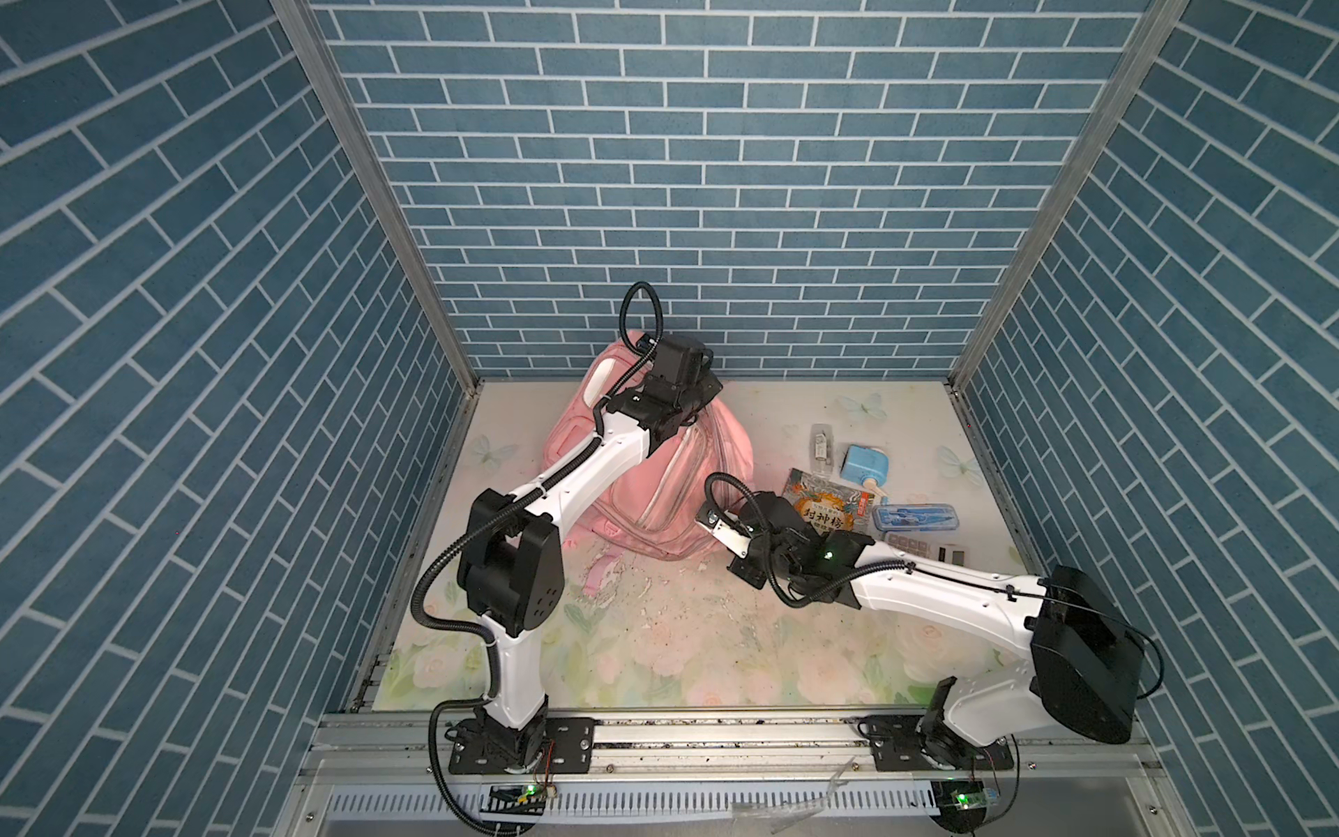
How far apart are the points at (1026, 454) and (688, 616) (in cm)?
75.0
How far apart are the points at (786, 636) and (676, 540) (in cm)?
24.3
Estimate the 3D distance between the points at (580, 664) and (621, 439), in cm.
44.6
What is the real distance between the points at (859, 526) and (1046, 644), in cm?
56.2
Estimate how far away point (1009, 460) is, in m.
1.095
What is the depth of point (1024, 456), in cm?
104.5
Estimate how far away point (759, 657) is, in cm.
83.9
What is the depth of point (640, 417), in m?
0.631
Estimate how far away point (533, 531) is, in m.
0.484
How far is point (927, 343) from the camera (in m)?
1.199
